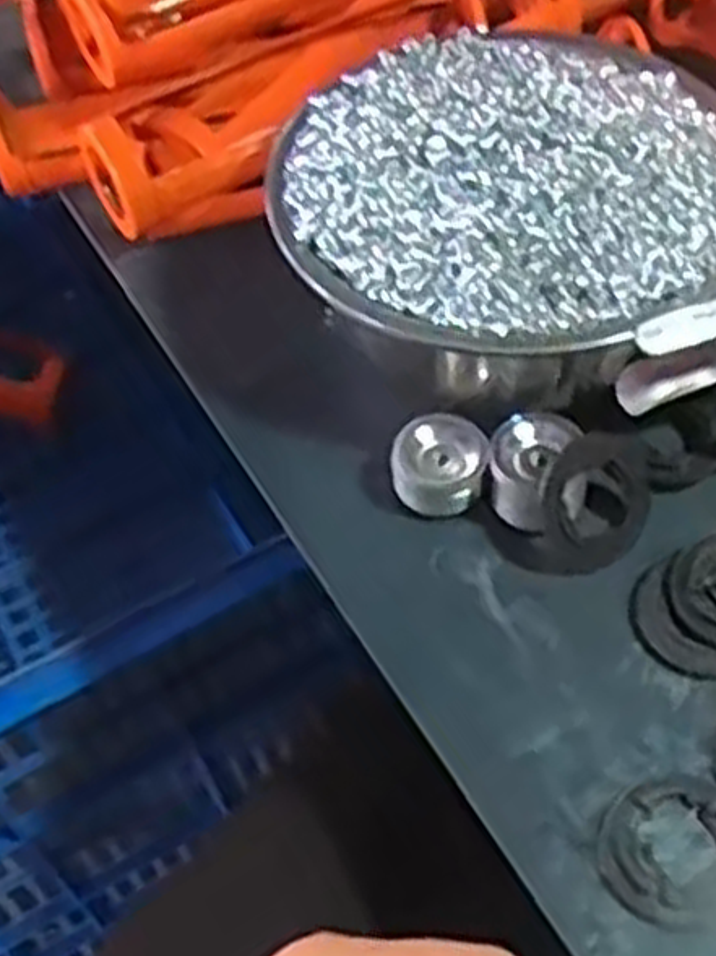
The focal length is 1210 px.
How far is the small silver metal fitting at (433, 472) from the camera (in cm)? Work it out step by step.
Opposite edges: (439, 412), (439, 519)
Real span ~ 4.0 cm
Span in pixels = 519 - 412 = 107 px
Depth = focal length * real span / span in pixels = 1210 * 4.0 / 107 = 45.2 cm
